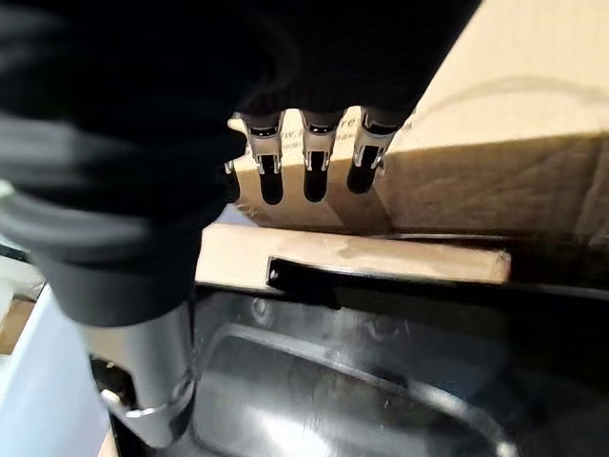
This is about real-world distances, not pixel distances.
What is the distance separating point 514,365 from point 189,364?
0.370 ft

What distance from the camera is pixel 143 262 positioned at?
0.173 ft

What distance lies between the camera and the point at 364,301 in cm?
13.5

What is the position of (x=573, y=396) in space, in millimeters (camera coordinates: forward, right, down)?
(100, 96, 52)

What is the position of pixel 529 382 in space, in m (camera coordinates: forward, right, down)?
(0.106, 0.085, 0.049)

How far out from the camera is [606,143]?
0.106 metres

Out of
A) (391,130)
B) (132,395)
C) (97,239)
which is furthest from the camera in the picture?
(391,130)

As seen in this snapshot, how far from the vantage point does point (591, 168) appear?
11.6 cm

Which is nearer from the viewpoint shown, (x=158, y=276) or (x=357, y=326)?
(x=158, y=276)

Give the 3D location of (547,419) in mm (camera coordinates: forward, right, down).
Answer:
(101, 87, 60)

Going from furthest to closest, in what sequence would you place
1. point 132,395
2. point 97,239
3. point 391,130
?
1. point 391,130
2. point 132,395
3. point 97,239

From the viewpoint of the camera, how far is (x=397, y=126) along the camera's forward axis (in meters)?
0.104

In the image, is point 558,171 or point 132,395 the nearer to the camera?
point 132,395

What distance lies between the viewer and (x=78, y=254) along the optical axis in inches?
1.90

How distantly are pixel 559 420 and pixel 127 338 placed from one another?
5.31 inches

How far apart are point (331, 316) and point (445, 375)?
0.049m

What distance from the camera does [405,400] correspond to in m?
0.115

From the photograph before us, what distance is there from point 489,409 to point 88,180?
136mm

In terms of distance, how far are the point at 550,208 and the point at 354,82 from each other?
13.0cm

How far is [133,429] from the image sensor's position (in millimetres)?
75

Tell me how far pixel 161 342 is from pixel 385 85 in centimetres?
7.7

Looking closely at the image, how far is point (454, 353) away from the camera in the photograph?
117 millimetres
